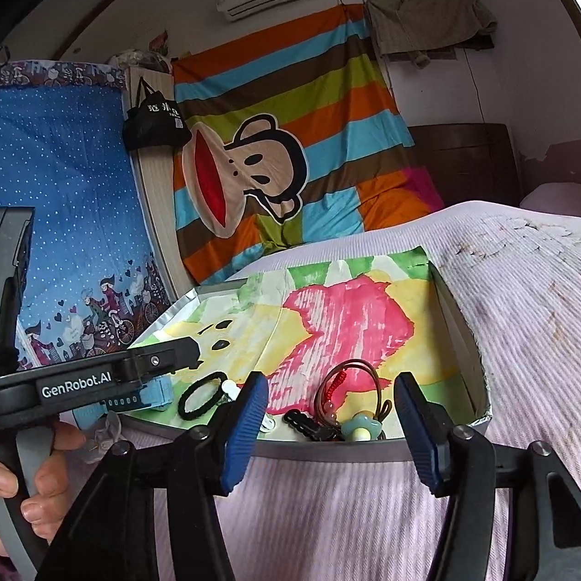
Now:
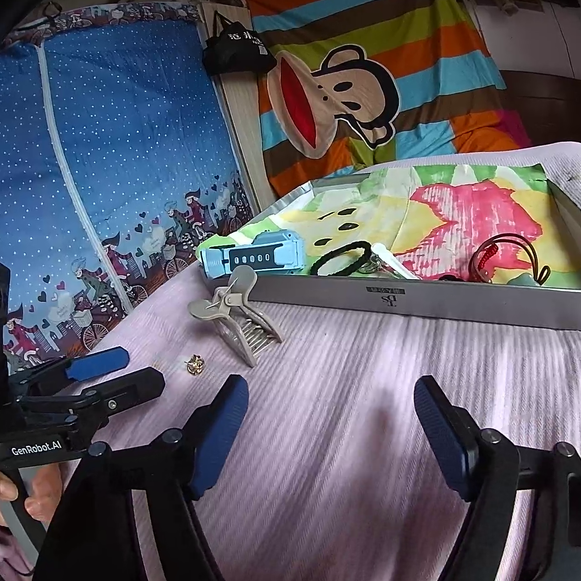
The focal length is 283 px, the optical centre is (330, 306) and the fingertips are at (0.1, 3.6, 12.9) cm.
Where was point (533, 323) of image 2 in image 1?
[373, 461]
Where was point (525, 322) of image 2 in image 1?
[363, 461]
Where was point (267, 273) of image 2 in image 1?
[133, 416]
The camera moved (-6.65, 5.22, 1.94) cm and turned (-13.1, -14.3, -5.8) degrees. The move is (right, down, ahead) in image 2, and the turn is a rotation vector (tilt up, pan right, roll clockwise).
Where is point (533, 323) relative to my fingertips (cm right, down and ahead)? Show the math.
Match in image 1: (373, 461)
Lens distortion: too large to triangulate
Depth ≈ 13.7 cm
Right of the camera ≈ 12.2 cm
Down from the camera ≈ 1.0 cm
From the fingertips = (right, down, depth) - fingertips = (12.2, 1.0, 13.7) - (0.1, 3.6, 12.9) = (12.1, -2.6, 0.8) cm
Would the fingertips close on that exact spot? no
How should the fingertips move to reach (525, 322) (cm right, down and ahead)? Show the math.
Match in image 1: (363, 461)
Lens distortion: too large to triangulate
Depth ≈ 14.0 cm
Right of the camera ≈ 11.7 cm
Down from the camera ≈ 0.9 cm
From the fingertips = (right, down, depth) - fingertips = (11.7, 0.9, 14.0) - (0.1, 3.6, 12.9) = (11.6, -2.7, 1.1) cm
Would the fingertips close on that exact spot? no
